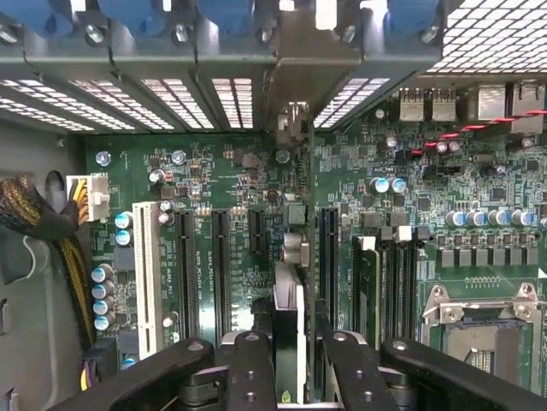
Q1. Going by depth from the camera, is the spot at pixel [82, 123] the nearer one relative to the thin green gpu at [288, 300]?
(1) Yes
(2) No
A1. 2

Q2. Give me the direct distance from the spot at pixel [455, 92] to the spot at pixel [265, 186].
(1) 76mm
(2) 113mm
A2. 2

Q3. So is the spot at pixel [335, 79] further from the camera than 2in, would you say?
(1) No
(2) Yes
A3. 2

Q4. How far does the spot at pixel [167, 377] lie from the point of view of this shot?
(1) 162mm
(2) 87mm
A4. 2

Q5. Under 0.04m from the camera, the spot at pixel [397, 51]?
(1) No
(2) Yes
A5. 1

